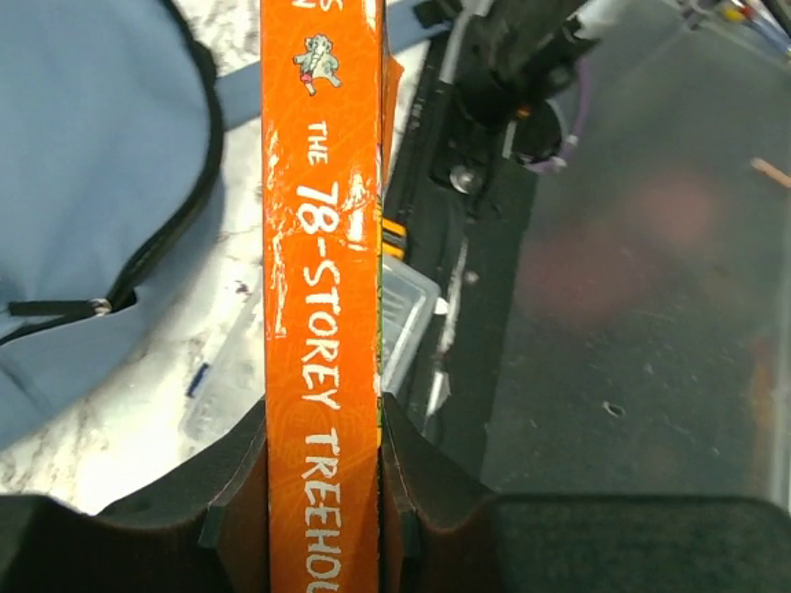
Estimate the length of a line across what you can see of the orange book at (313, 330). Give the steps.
True span ~ 2.2 cm
Edge pixels: (266, 330), (378, 330)
Apparent span = 378 - 266 = 112 px
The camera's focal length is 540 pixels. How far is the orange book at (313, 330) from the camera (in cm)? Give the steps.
Distance = focal length * true span / apparent span = 540 * 2.2 / 112 = 10.6 cm
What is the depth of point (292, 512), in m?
0.11
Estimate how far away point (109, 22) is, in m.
0.33
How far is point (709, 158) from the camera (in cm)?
64.2
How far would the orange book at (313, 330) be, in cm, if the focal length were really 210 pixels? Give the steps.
Distance = focal length * true span / apparent span = 210 * 2.2 / 112 = 4.1 cm
